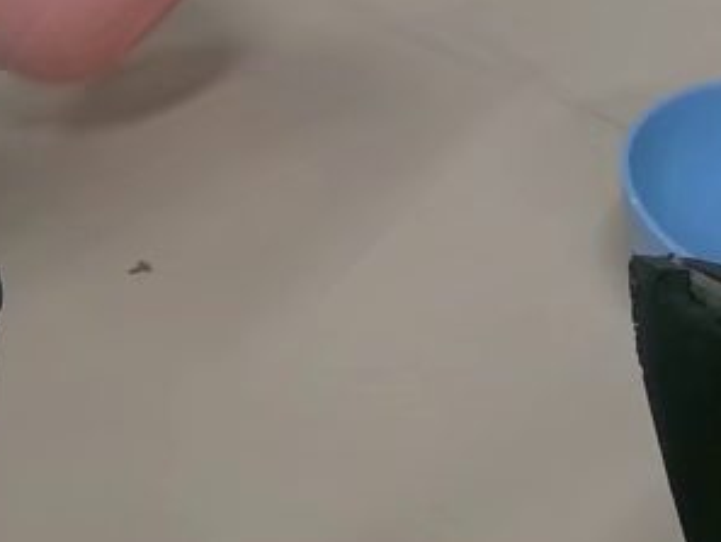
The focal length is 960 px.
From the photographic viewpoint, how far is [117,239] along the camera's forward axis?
1.207 ft

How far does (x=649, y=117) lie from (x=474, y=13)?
7.85 inches

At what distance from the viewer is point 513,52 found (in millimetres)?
477

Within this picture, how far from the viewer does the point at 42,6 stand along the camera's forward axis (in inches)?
14.35

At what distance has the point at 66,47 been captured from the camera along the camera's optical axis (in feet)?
1.242

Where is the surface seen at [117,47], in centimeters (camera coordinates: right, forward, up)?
(-10.4, 39.4, 9.6)

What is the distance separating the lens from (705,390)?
0.294 ft

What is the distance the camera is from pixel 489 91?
1.480 feet

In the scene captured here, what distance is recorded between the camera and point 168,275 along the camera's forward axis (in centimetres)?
35.4

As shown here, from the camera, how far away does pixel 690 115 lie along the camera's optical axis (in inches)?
13.31

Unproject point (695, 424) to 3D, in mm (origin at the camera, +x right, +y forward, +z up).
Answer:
(30, 92, -14)

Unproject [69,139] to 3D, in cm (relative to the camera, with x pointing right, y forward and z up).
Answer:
(-13.2, 41.5, 5.9)

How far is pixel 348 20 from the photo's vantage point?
495 mm
